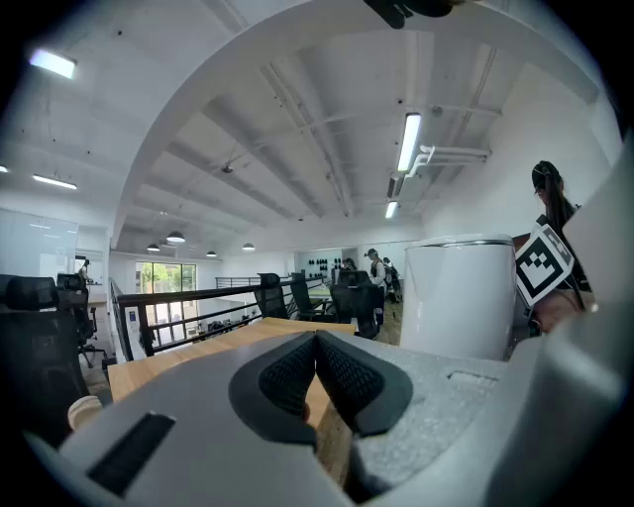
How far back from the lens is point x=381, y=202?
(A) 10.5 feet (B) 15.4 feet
(B)

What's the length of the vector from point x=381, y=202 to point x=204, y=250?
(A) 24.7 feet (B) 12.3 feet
(A)

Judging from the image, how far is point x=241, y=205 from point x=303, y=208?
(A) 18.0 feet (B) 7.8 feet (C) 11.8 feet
(B)

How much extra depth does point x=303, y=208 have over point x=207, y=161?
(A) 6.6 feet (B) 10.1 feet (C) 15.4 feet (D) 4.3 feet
(B)

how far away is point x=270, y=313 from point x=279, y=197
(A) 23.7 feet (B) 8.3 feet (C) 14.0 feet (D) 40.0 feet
(C)

